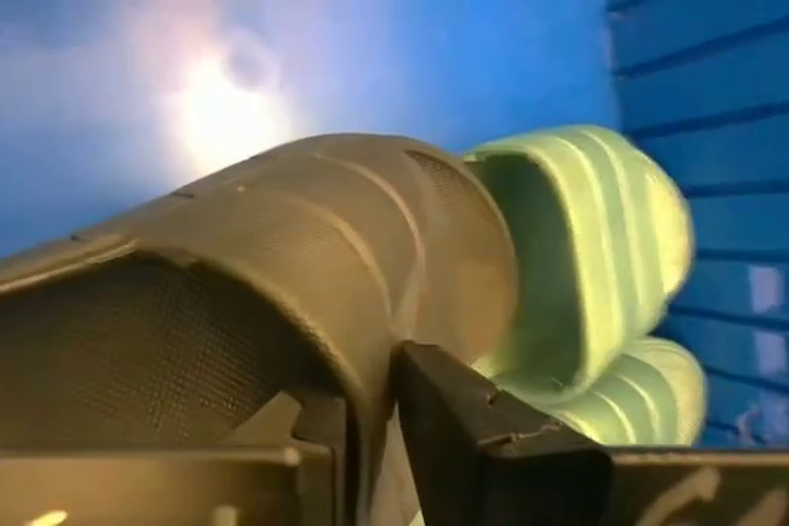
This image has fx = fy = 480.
Where along the depth axis is the bin at pixel (51, 107), counting from the camera?
15.6 cm
Which way, and how far, should the hand shift sideways to be centered on the bin at pixel (51, 107)?
10.3 cm to the left
